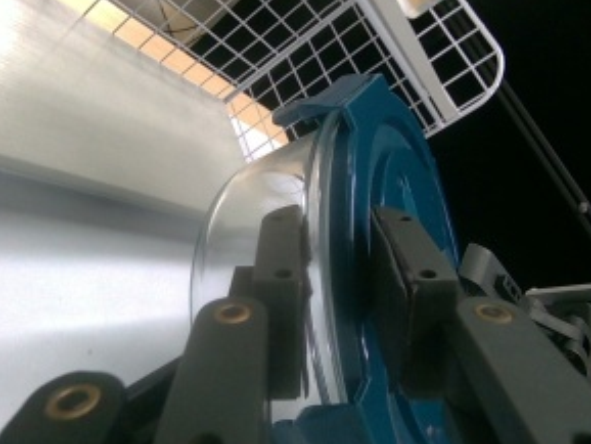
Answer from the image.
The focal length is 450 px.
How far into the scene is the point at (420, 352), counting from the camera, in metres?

Estimated at 0.078 metres.

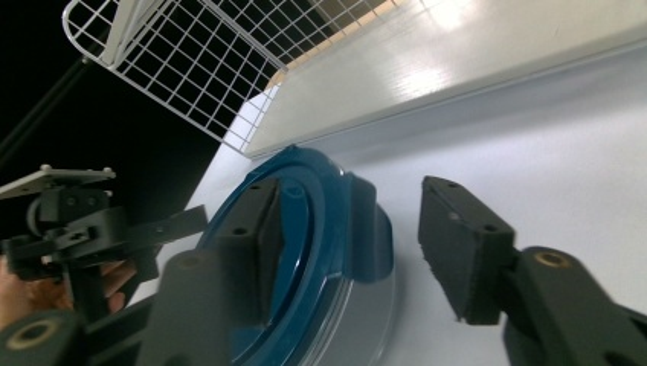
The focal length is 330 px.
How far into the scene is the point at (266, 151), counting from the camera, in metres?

Estimated at 0.411 metres.

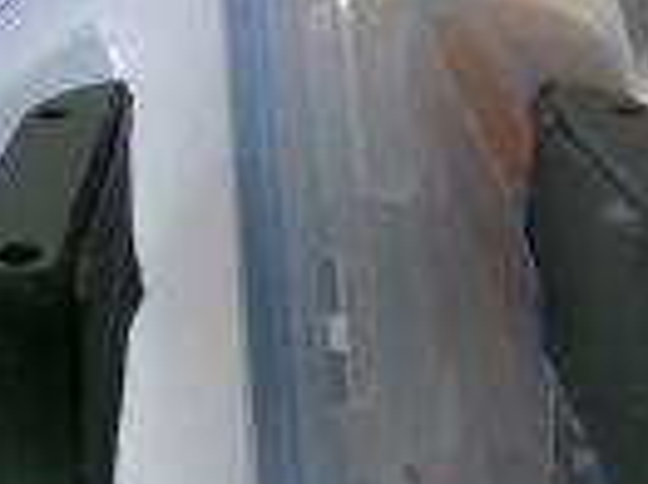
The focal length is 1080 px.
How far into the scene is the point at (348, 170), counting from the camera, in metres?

Estimated at 0.089 metres.

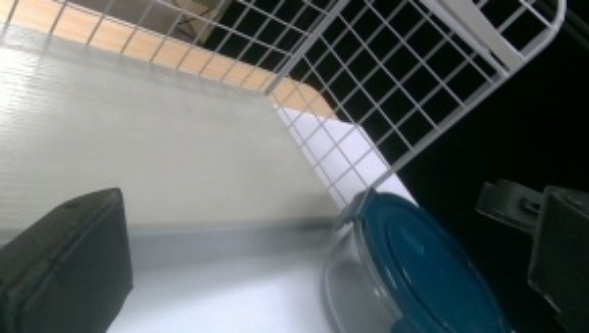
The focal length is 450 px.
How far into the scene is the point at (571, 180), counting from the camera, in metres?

Estimated at 1.041 metres.

